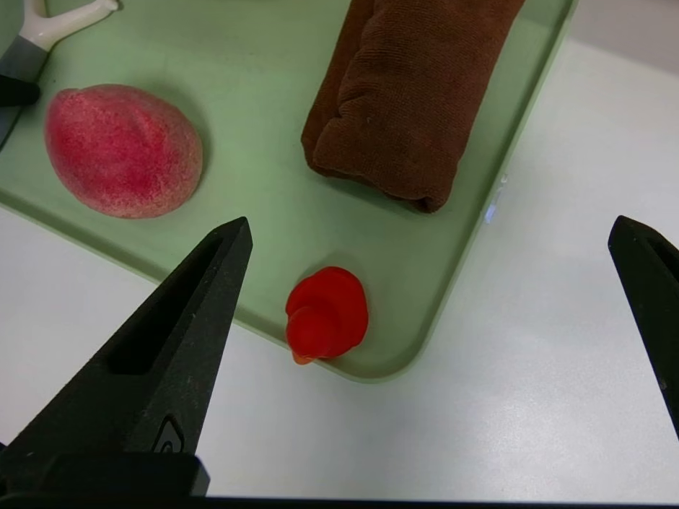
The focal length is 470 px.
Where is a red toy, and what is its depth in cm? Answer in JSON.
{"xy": [325, 307], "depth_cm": 24.7}
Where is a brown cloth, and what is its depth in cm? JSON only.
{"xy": [421, 40], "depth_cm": 21.3}
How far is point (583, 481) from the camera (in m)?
0.253
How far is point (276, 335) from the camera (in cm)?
27.6
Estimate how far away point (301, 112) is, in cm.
28.3
